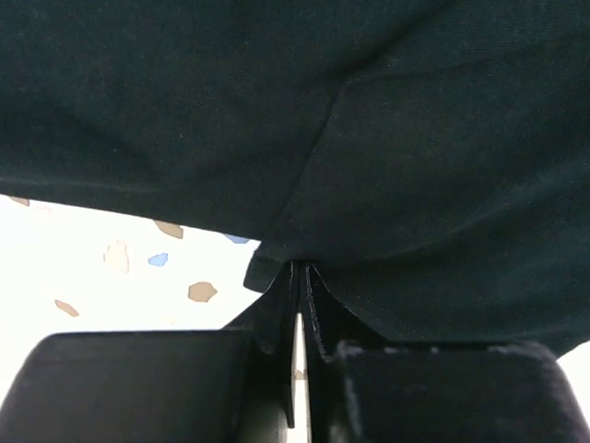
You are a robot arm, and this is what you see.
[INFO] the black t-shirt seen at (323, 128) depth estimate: 11.8 centimetres.
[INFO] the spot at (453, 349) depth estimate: 3.3 centimetres.
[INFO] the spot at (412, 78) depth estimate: 10.6 centimetres.
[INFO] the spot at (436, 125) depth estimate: 11.2 centimetres.
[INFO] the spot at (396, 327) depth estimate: 15.7 centimetres.
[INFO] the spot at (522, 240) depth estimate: 13.2 centimetres.
